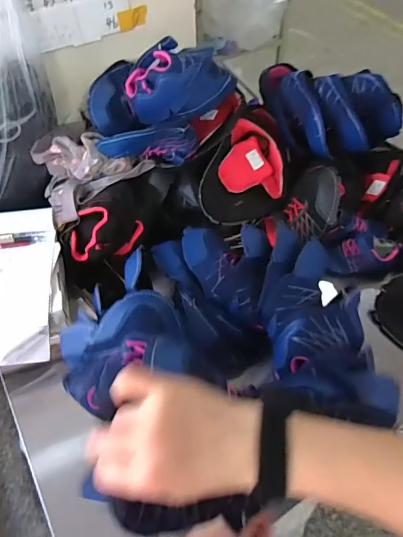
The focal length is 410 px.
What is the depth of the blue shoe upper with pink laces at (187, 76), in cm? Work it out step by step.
Edge pixels: (132, 112), (214, 50)
Real span ~ 17.4 cm
Span in the image = sqrt((214 - 132)**2 + (112 - 50)**2) = 103 px
Distance from the camera = focal length * real span / span in the image = 410 * 17.4 / 103 = 69.3 cm
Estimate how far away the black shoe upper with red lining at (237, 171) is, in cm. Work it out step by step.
Edge pixels: (240, 117), (240, 224)
Real span ~ 20.6 cm
Span in the image = 224 - 117 = 107 px
Distance from the camera = focal length * real span / span in the image = 410 * 20.6 / 107 = 78.9 cm
